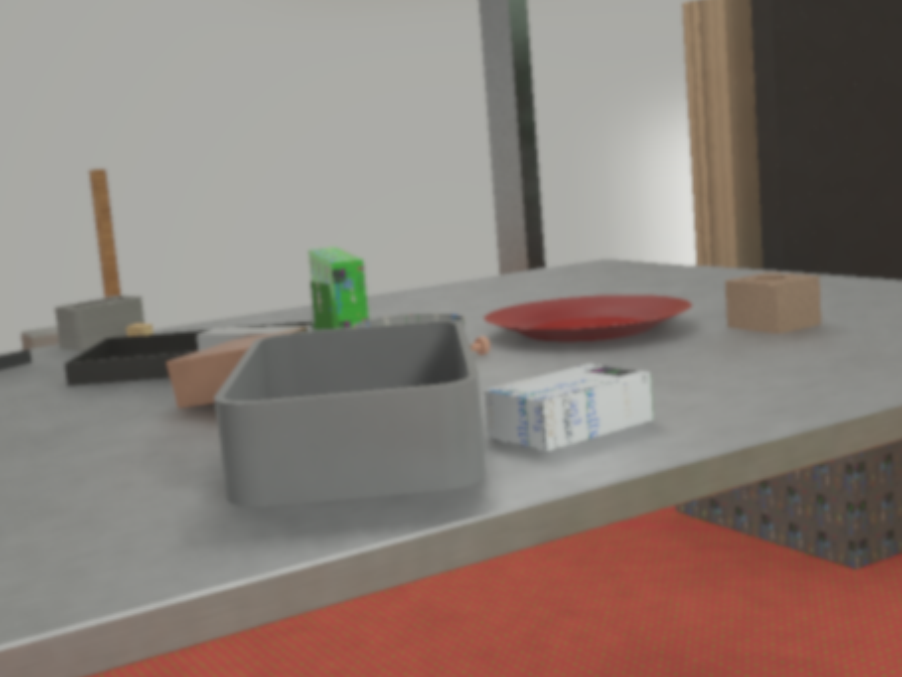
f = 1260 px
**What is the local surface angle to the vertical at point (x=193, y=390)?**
About 0°.

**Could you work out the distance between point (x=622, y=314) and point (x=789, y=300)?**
About 8.8 inches.

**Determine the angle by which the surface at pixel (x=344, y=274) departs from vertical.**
About 0°.

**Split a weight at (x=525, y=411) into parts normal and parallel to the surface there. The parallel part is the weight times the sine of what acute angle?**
About 90°.

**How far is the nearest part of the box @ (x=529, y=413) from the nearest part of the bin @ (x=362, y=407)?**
About 0.3 inches.

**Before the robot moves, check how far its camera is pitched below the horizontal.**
About 10°.

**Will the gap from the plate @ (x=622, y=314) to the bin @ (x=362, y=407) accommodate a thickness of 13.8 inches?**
No.

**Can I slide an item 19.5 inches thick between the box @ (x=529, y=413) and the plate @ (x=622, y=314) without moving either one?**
No.

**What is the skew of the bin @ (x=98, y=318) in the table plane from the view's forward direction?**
About 43°.

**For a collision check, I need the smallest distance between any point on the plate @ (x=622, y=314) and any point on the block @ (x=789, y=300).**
About 1.5 inches.

